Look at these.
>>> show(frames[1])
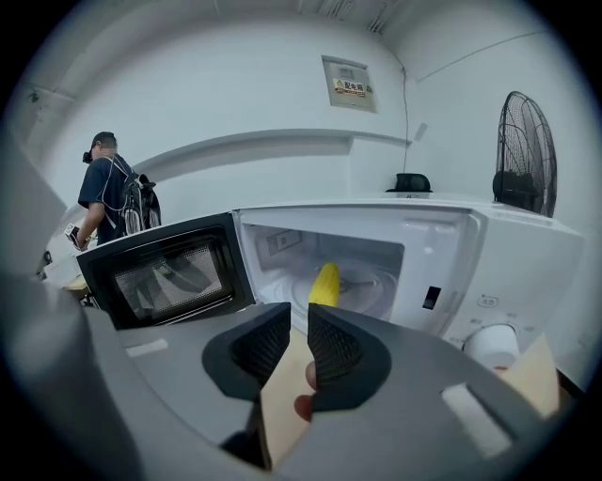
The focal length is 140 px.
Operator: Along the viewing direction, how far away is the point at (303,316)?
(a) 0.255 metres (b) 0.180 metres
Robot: (a)
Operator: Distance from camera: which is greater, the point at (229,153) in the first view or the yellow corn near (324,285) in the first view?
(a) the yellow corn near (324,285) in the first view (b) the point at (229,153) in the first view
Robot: (b)
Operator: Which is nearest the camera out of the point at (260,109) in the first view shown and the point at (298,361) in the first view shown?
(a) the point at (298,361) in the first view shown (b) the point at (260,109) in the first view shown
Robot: (a)
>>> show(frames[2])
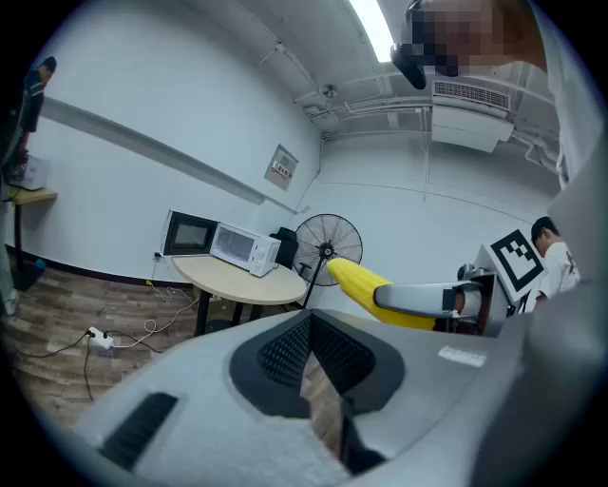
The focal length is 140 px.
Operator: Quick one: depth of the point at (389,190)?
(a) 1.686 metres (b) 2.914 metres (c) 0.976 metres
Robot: (a)
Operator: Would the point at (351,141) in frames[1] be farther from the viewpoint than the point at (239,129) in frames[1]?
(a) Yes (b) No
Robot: (a)
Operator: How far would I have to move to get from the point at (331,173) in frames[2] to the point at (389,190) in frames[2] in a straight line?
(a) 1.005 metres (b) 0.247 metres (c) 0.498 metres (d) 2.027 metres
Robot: (a)
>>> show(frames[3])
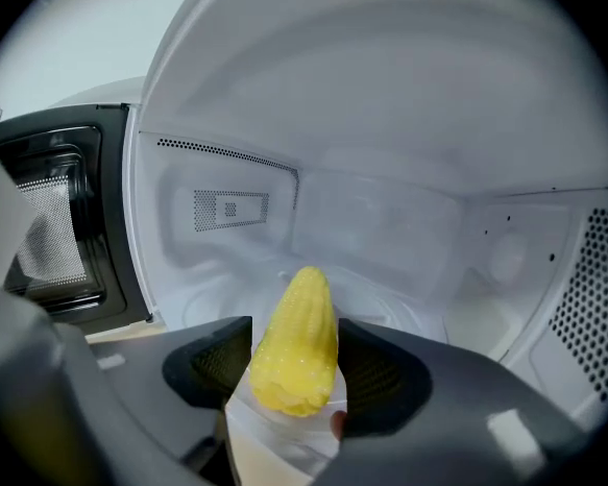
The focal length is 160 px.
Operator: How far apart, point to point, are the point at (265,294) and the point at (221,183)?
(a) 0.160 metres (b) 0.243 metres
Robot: (a)
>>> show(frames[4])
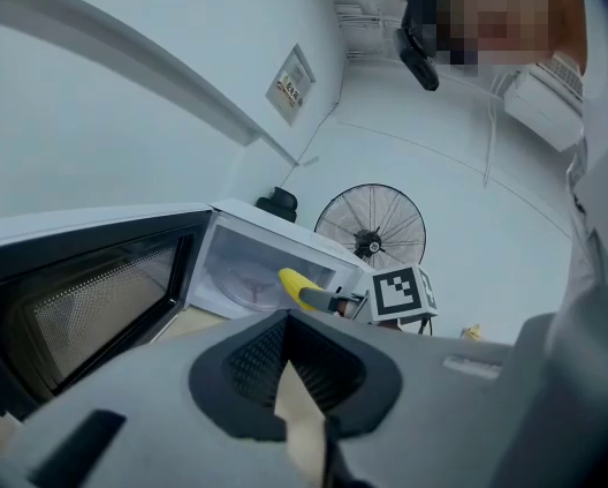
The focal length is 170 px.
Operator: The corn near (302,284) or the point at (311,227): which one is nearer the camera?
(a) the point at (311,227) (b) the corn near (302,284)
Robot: (b)
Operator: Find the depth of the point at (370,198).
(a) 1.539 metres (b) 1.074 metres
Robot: (b)
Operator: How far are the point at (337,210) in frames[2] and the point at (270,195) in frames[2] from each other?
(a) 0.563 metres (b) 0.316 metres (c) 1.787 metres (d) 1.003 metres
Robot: (d)
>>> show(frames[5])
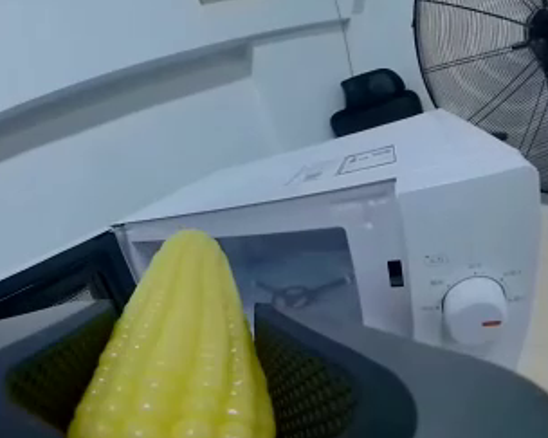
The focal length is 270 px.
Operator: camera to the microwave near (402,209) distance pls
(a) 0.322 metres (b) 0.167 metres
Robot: (b)
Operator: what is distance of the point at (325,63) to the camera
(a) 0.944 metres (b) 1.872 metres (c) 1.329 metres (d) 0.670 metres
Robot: (c)
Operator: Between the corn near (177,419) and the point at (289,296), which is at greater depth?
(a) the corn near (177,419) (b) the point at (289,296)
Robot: (b)
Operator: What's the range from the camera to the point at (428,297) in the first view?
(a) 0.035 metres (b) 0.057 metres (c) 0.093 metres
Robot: (c)
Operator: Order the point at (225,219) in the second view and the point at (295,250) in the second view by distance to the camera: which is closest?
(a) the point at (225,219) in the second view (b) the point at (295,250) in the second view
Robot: (a)
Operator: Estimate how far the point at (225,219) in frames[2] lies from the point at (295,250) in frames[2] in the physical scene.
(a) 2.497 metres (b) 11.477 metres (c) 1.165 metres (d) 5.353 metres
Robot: (c)
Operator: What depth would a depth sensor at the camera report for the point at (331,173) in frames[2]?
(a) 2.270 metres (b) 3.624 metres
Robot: (a)
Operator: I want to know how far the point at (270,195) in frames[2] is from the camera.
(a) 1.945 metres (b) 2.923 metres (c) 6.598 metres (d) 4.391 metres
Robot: (a)
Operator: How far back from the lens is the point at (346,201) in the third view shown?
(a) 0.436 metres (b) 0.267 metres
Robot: (b)
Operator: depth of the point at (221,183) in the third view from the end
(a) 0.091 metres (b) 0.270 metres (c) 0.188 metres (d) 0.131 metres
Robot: (c)
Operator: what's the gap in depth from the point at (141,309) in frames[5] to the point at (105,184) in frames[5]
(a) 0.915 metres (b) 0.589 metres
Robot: (a)
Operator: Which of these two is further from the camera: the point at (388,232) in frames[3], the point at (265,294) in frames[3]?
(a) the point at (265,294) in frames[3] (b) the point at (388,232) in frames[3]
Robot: (b)
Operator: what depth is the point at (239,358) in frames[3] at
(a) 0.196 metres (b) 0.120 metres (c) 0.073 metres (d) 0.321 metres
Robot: (c)
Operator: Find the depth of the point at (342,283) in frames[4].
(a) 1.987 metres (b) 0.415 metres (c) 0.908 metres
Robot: (b)
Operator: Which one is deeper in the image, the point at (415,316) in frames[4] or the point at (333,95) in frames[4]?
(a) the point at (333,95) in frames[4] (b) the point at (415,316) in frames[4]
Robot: (a)
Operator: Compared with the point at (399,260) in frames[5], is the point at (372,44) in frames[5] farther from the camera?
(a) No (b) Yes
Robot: (b)
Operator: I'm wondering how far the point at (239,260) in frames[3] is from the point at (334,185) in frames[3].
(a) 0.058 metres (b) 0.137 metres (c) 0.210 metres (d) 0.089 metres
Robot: (c)
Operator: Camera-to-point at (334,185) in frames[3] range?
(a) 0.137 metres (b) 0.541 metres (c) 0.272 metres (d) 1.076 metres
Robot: (c)
